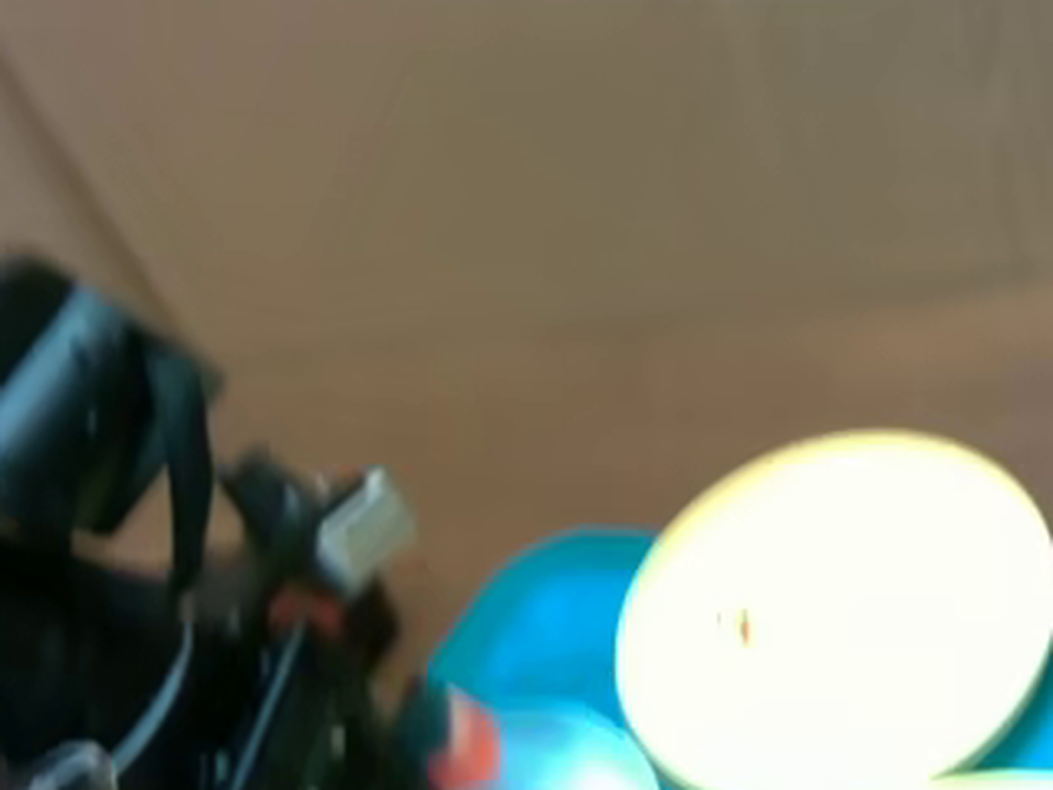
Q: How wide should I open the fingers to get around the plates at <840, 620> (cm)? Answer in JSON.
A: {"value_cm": 18.3}
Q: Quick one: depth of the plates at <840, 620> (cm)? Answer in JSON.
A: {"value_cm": 46.0}
